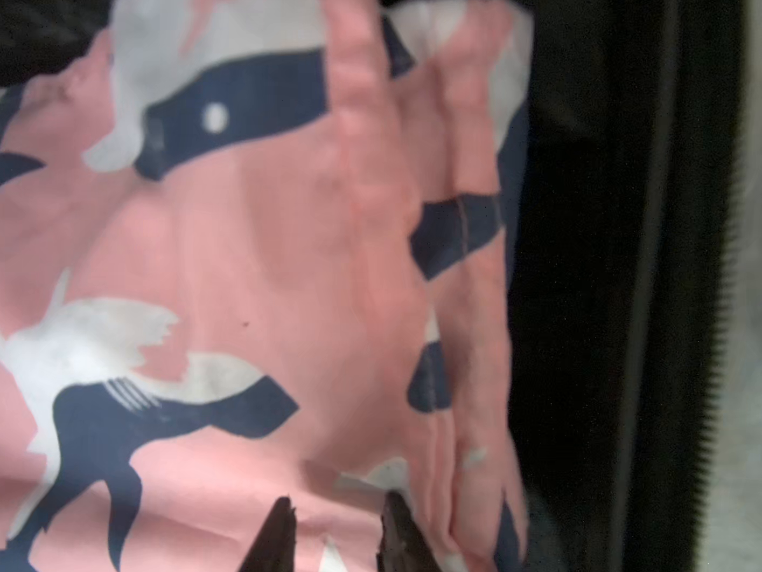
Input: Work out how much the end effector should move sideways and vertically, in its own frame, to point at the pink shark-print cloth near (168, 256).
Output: left 39 millimeters; up 58 millimeters
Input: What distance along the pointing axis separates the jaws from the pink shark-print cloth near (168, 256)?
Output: 25 millimeters
